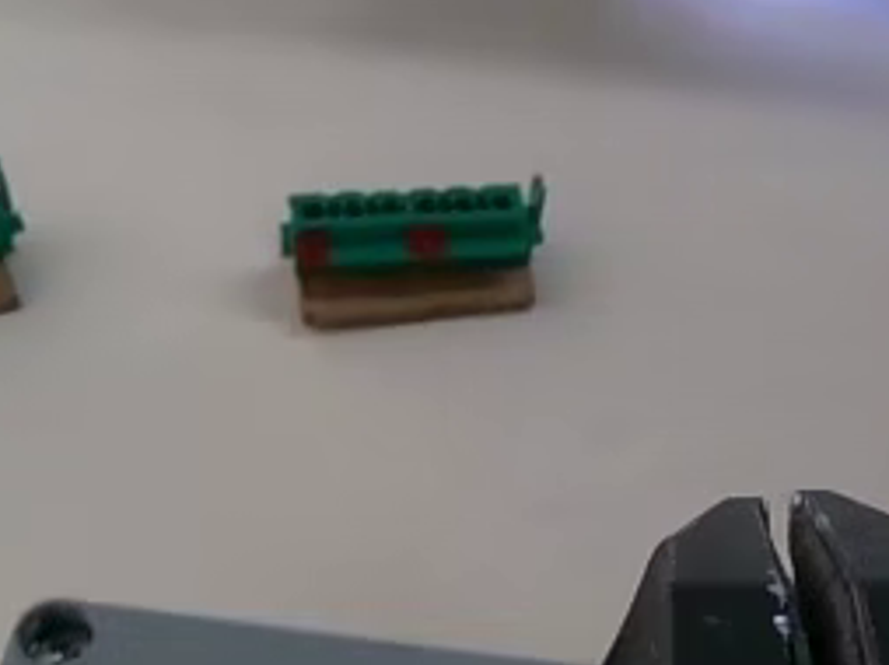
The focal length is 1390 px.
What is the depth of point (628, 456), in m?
0.230
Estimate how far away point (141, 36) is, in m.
0.267
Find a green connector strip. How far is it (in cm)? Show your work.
Position in the image: (355, 225)
Endpoints: (281, 238), (539, 222)
Apparent size = sqrt((539 - 281)^2 + (238 - 222)^2) = 258 px
Physical size: about 4.4 cm
Distance = focal length * physical size / apparent size = 1390 * 4.4 / 258 = 23.7 cm
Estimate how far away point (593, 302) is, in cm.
25.0
